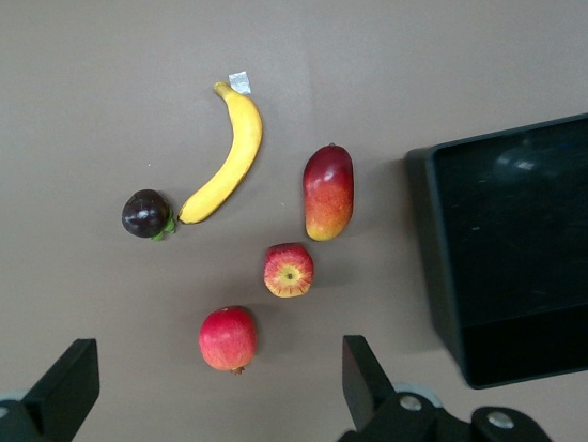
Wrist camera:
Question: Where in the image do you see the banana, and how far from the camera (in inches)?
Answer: column 230, row 153, 21.8 inches

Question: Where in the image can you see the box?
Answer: column 422, row 229

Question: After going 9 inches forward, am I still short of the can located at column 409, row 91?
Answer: Can not visible.

